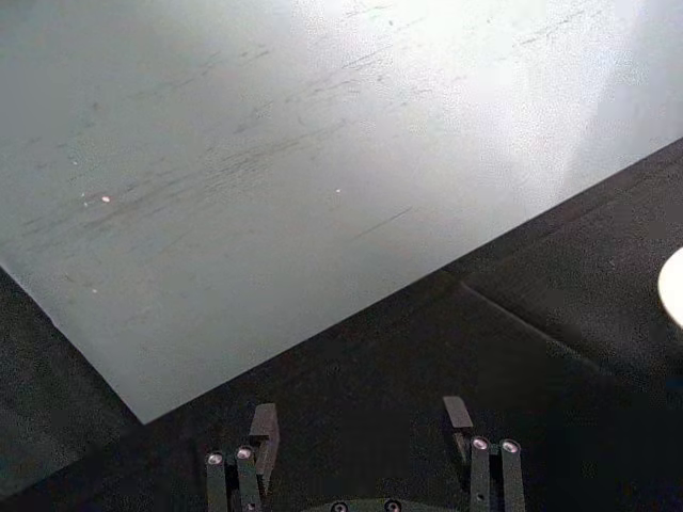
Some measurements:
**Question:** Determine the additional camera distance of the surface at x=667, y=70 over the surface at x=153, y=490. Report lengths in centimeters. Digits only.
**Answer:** 52.2

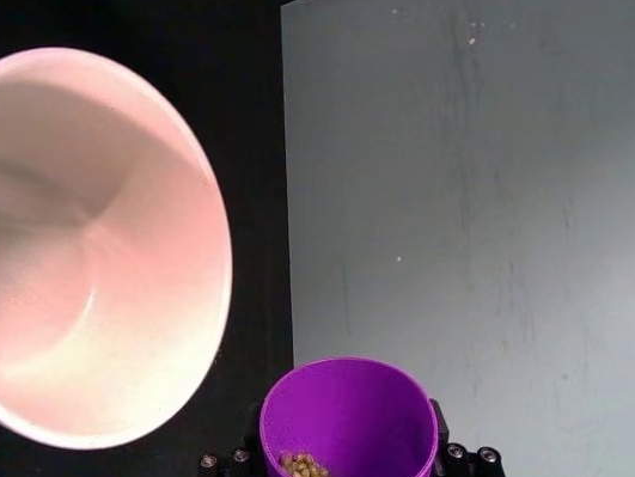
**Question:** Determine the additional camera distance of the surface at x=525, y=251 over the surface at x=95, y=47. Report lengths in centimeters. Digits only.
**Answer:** 37.4

